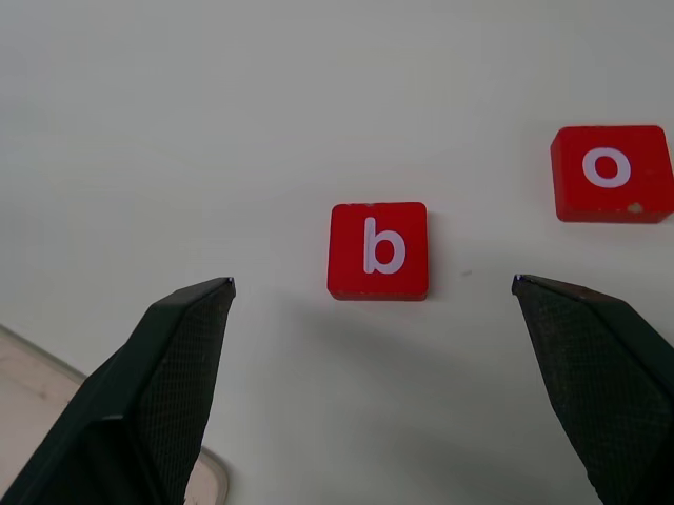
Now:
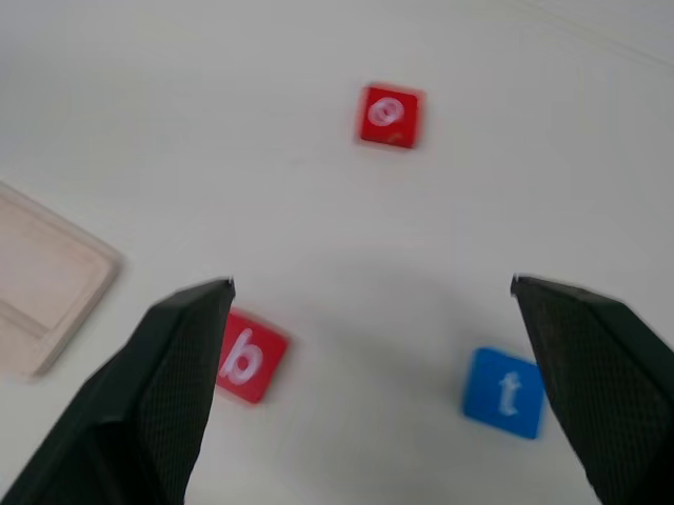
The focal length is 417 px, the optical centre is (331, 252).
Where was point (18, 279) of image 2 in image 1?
out of view
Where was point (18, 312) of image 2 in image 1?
out of view
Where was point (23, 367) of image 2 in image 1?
out of view
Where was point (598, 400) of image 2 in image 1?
on the gripper
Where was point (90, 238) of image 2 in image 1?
hidden
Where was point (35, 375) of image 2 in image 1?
out of view
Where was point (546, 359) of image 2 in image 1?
on the gripper
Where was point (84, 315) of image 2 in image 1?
out of view
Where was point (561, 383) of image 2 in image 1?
on the gripper
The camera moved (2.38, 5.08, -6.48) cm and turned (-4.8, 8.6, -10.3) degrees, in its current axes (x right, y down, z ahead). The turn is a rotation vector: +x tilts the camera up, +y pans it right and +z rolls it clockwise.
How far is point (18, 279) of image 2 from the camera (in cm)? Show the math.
Match in image 1: out of view, so can't triangulate
Estimated depth ≈ 18.2 cm
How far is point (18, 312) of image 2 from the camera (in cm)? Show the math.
Match in image 1: out of view, so can't triangulate
Estimated depth ≈ 17.8 cm
